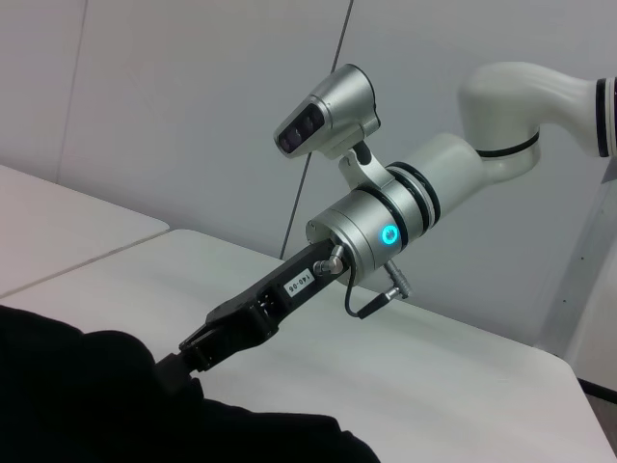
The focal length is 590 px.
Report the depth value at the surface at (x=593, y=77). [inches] Roughly 30 in from the viewpoint.
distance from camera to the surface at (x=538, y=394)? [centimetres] 66 cm.
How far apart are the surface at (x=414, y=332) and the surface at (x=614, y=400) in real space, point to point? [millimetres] 2212 mm
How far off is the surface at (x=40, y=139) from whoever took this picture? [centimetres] Around 94 cm.
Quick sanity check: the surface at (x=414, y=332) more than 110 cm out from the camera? Nope.
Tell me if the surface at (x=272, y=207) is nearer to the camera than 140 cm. Yep.
